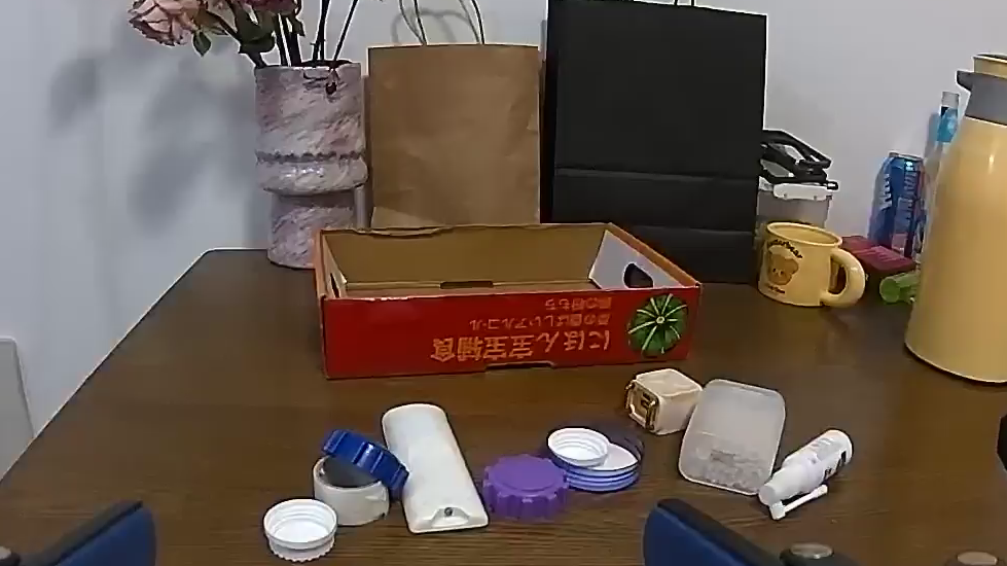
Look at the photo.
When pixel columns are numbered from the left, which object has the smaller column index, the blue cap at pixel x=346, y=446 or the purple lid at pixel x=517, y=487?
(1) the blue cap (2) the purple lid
(1)
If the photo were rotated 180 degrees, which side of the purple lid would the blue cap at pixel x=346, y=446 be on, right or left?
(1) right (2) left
(1)
